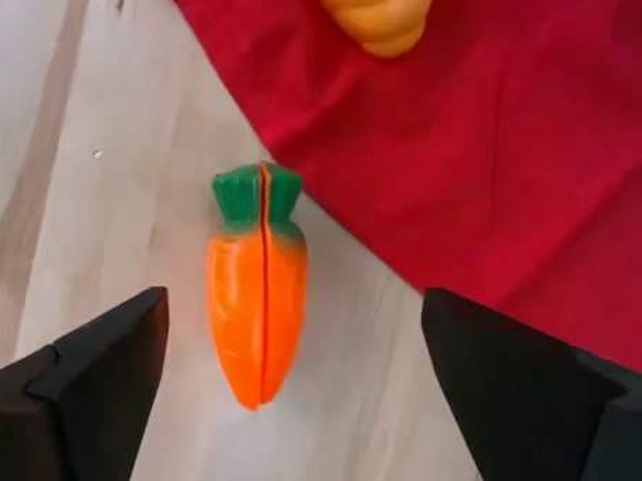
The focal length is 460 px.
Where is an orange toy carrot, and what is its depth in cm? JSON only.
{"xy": [256, 253], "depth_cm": 15.7}
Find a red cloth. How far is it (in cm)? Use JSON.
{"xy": [503, 152], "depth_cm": 19.2}
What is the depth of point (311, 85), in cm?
17.7
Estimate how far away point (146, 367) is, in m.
0.089
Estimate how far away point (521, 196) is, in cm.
19.4
